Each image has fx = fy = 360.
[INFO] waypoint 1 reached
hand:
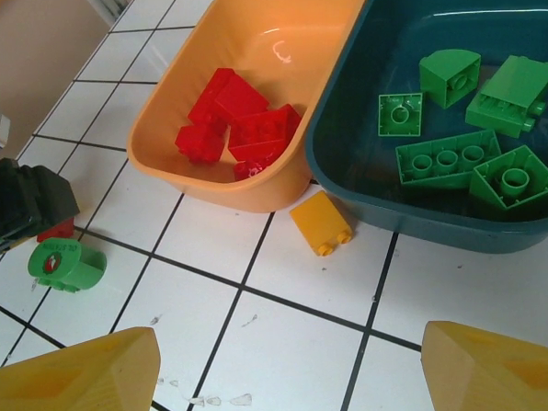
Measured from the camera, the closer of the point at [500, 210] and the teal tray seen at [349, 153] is the point at [500, 210].
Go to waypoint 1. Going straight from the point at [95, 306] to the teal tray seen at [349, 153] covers 25.8 centimeters.
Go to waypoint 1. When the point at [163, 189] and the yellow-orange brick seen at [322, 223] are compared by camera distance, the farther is the point at [163, 189].
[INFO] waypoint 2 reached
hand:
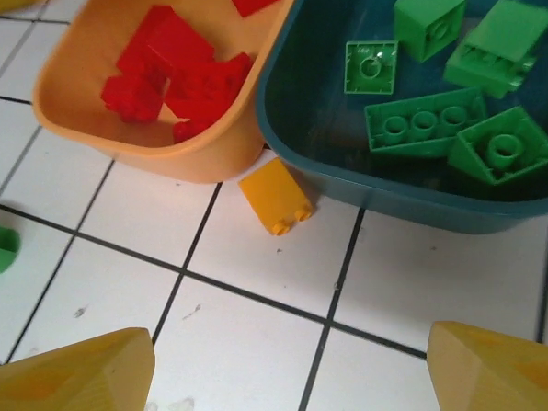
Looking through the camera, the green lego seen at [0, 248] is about 26.9 centimeters away.
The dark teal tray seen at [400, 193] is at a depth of 15.0 centimeters.
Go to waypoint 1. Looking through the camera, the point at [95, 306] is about 32.4 centimeters away.
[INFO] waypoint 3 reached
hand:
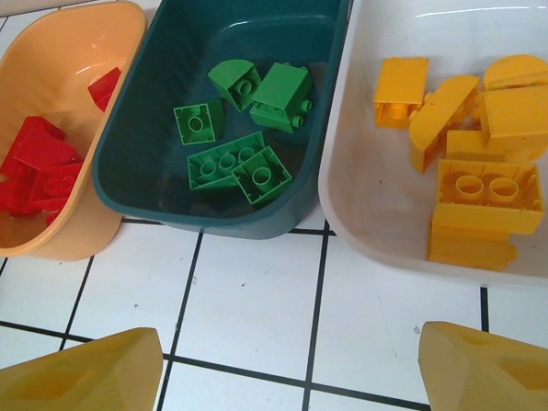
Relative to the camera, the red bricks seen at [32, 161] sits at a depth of 31.6 centimeters.
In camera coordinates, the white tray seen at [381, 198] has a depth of 25.1 centimeters.
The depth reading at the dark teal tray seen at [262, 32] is 34.7 centimeters.
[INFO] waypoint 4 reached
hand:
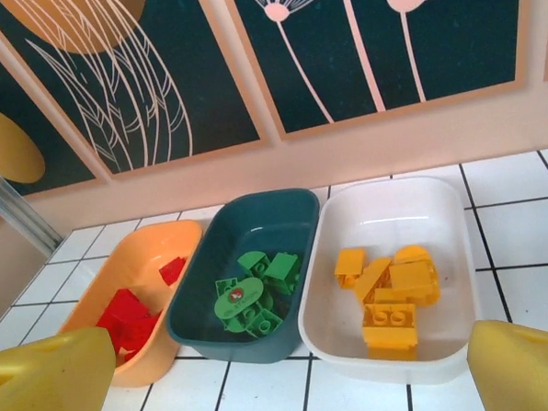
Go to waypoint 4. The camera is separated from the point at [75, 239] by 78.7 centimeters.
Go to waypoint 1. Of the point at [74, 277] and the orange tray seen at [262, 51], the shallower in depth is the point at [74, 277].
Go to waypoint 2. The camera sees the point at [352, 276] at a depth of 20.7 centimeters.
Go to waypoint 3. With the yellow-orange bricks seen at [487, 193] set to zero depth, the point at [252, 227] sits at 3.2 centimeters.
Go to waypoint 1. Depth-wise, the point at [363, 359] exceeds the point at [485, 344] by 15.1 centimeters.
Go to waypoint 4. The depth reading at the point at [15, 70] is 57.1 centimeters.
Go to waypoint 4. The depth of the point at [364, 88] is 49.0 centimeters.
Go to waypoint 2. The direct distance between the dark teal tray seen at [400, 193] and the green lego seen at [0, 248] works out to 28.4 centimeters.
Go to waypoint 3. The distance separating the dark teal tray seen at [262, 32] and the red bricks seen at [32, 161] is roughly 23.7 centimeters.
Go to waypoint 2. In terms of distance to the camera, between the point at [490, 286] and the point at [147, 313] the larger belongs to the point at [147, 313].
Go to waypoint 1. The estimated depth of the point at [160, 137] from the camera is 33.3 centimeters.
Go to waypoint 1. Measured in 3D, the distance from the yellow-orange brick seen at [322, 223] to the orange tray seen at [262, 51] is 23.4 centimeters.
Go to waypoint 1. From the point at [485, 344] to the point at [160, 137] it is 31.2 centimeters.
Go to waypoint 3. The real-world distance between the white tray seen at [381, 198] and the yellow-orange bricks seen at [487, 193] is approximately 7.5 centimeters.
